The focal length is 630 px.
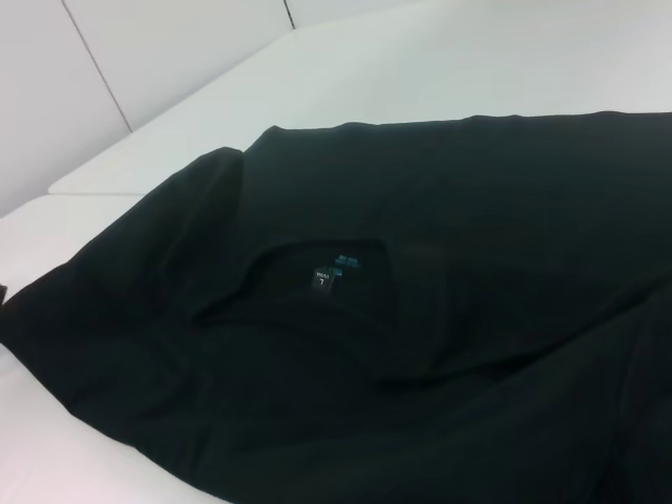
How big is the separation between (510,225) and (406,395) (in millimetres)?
145

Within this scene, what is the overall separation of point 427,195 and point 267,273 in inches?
5.06

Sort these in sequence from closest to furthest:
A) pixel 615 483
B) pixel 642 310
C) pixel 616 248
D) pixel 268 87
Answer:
pixel 615 483 < pixel 642 310 < pixel 616 248 < pixel 268 87

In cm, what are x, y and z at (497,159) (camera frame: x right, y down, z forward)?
(11.5, -7.0, 47.3)

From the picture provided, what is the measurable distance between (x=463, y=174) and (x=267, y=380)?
0.215 metres

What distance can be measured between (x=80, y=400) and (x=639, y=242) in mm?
341

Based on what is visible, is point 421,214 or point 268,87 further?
point 268,87

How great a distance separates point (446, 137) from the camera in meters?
0.525

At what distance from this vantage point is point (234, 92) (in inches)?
37.45

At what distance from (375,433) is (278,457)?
1.88 inches

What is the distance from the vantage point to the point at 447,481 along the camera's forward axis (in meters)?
0.257

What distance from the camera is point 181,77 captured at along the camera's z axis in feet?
3.373

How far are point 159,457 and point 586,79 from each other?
468 mm

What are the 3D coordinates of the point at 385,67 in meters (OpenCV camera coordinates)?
(0.055, -0.235, 0.805)

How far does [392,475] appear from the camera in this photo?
10.56 inches

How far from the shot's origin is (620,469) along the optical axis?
9.72 inches

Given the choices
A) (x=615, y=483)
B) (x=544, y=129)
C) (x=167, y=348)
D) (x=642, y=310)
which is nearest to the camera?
(x=615, y=483)

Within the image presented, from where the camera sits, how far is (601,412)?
26.6 centimetres

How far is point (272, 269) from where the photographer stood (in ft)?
1.477

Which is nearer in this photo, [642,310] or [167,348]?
[642,310]

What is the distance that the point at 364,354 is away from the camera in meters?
0.347

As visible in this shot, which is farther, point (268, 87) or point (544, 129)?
point (268, 87)

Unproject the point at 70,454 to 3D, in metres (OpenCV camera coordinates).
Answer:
(-0.149, 0.110, 0.353)
